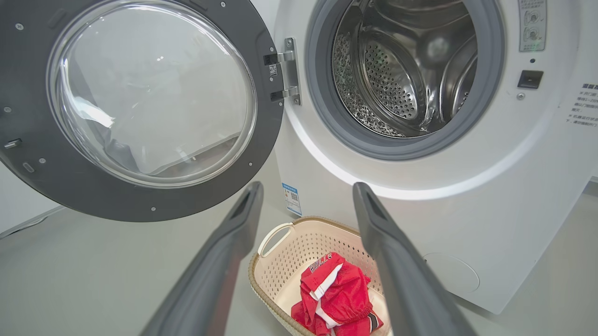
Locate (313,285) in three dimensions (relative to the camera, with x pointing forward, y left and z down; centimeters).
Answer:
(37.6, -2.5, 19.5)

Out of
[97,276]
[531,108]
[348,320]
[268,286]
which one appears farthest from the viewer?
[97,276]

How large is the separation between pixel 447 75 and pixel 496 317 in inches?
21.39

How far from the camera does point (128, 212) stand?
1.182ft

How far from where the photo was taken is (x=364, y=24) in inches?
24.56

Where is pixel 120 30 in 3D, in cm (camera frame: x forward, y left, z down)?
(26.8, 21.7, -16.8)

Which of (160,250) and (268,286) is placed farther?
(160,250)

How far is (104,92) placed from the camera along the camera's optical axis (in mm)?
279

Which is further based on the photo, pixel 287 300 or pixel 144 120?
pixel 287 300

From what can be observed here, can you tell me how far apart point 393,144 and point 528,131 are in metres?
0.176

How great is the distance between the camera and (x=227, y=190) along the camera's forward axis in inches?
17.67

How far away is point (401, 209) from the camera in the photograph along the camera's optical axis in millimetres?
425

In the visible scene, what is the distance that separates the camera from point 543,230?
11.53 inches

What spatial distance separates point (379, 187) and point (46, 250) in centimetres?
103.7

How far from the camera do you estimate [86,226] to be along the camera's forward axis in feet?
2.574

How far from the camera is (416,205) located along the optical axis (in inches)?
15.82

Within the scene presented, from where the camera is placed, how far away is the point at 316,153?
51.7cm

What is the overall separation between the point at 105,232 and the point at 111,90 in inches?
27.52

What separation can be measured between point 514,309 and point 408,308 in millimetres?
598

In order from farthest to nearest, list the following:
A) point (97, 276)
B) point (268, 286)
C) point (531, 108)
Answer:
point (97, 276), point (268, 286), point (531, 108)

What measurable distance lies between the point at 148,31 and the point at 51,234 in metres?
0.937

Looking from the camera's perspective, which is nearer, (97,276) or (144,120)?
(144,120)

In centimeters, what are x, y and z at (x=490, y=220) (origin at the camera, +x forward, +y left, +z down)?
(33.2, -28.6, 7.8)
